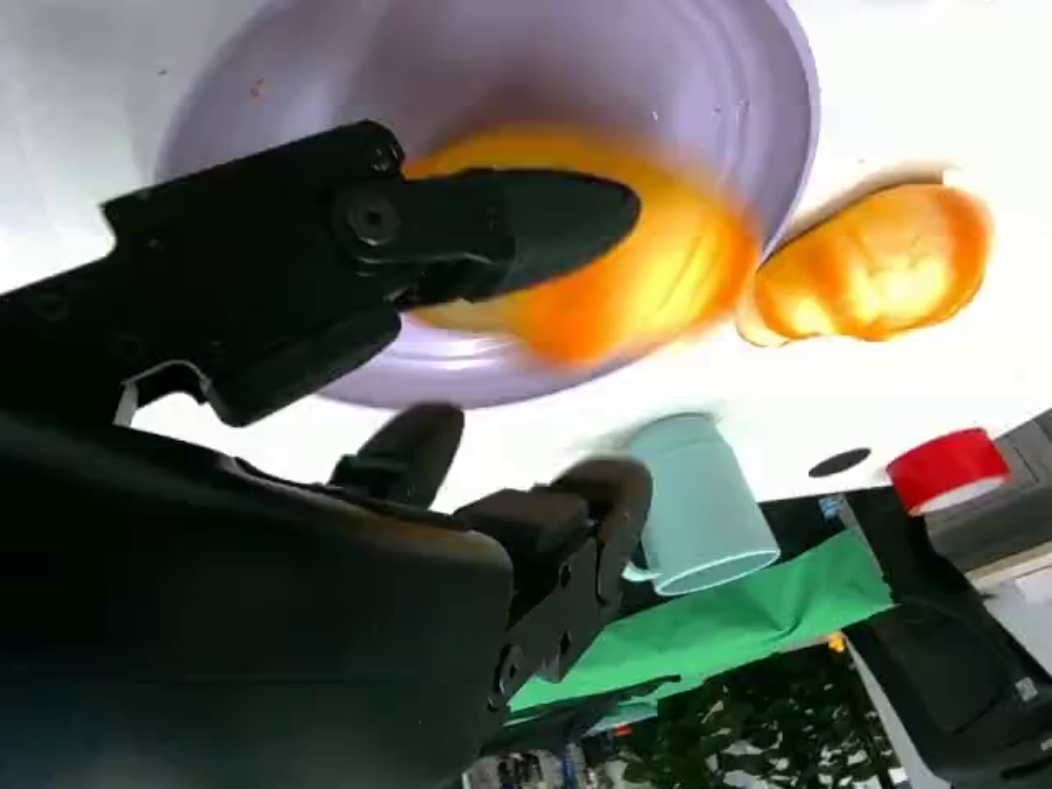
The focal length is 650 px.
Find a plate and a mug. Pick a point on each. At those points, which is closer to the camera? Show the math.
Plate: at (707, 78), depth ≈ 18.9 cm
Mug: at (707, 533), depth ≈ 38.0 cm
Comparison: 18.9 < 38.0
Answer: plate
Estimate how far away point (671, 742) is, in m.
4.223
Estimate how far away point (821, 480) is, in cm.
62.0
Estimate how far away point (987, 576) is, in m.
1.685
